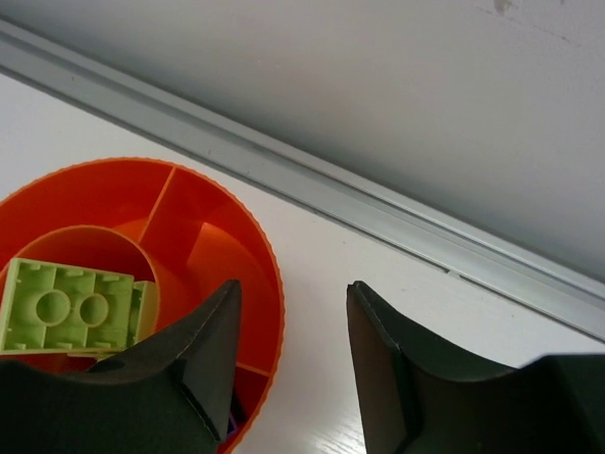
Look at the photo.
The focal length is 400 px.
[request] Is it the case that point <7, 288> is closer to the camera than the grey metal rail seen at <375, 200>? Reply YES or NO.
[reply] YES.
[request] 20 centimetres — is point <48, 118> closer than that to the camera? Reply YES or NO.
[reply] NO.
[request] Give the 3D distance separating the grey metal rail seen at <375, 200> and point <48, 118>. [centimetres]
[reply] 25.7 centimetres.
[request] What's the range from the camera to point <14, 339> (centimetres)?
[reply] 13.3 centimetres.
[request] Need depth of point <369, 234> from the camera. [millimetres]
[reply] 288 millimetres.
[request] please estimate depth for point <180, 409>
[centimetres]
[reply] 6.9 centimetres.
